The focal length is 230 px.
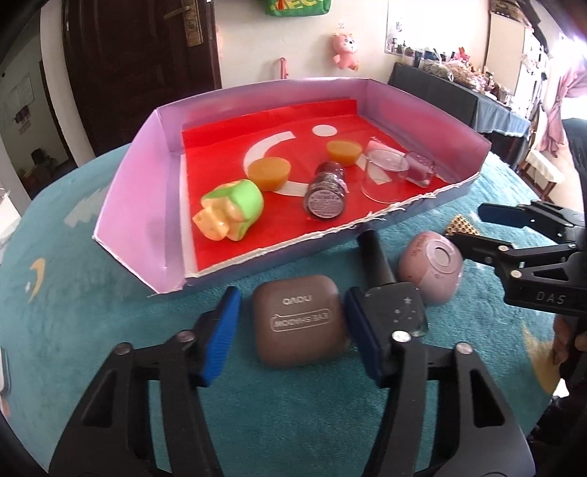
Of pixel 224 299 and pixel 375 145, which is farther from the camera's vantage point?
pixel 375 145

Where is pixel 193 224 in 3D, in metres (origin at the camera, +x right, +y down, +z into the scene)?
(-0.078, -0.008, 0.168)

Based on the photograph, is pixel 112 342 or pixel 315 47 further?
pixel 315 47

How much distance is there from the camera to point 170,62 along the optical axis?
58.7cm

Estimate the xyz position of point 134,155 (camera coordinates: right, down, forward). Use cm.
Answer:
(-12.2, -6.1, 13.7)

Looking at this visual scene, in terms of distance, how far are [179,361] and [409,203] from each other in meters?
0.141

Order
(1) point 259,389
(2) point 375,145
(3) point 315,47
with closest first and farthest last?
(1) point 259,389 → (2) point 375,145 → (3) point 315,47

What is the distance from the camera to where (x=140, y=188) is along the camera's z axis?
0.457ft

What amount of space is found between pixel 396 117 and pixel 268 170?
8.35 inches

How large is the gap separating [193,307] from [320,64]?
133.5 centimetres

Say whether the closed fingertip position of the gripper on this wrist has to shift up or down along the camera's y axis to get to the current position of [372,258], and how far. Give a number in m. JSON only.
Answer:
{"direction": "up", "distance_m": 0.020}

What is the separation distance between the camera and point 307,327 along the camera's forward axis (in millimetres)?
102

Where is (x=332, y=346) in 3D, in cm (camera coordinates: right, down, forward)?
(2.0, 5.4, 9.8)

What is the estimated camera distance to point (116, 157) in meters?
0.276

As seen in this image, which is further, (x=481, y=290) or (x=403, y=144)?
(x=403, y=144)

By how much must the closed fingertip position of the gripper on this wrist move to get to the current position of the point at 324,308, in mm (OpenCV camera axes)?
(16, 2, -23)

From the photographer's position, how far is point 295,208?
177mm

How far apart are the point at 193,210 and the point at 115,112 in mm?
1052

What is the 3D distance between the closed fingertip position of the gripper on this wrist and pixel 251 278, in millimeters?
27

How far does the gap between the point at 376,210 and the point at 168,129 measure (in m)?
0.253

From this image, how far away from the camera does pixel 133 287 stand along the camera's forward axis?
132 mm

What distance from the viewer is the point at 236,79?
95.0 centimetres

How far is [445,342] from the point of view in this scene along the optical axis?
0.104 metres

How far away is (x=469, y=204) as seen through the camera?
0.184m

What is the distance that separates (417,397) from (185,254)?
0.157 meters

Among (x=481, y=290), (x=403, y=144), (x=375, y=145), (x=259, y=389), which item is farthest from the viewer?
(x=403, y=144)

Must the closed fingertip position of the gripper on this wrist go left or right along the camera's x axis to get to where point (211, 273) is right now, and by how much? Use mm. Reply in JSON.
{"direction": "left", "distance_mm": 37}
